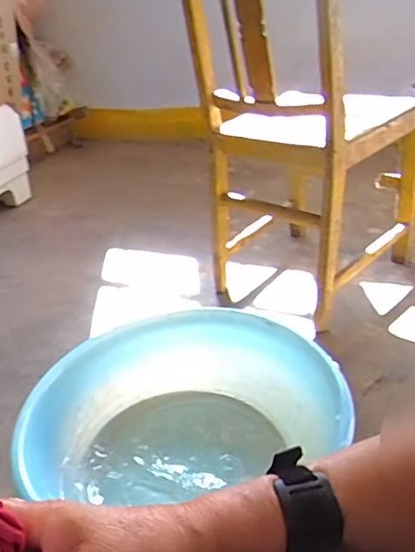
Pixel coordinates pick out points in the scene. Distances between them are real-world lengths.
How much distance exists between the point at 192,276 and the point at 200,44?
0.623 m

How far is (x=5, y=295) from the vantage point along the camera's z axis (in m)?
1.547

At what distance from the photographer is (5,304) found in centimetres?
149.9

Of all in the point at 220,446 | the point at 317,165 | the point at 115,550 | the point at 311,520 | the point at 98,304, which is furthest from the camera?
the point at 98,304

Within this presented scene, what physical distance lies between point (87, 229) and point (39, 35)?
4.282 ft

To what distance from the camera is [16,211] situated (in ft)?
6.696

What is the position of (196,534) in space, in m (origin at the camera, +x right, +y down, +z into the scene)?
(-0.006, 0.145, 0.309)

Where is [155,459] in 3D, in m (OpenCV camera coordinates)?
(-0.061, 0.215, 0.640)

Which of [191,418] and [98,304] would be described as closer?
[191,418]

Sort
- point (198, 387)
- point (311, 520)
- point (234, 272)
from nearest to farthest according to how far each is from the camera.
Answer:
point (311, 520) < point (198, 387) < point (234, 272)

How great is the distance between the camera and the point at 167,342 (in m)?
0.735

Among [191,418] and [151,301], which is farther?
[151,301]

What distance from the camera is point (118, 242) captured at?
184.1cm

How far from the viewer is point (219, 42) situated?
3.795 ft

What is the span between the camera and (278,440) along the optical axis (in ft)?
2.193

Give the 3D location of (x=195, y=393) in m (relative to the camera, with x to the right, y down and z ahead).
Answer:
(-0.016, 0.158, 0.735)

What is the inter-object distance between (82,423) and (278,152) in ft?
2.352

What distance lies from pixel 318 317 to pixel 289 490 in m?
0.943

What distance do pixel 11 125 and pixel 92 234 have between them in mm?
586

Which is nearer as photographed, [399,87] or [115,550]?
[115,550]

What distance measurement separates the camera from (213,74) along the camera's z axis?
1.204 meters

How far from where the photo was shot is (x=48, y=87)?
2.698m

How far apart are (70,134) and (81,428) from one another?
2.312m
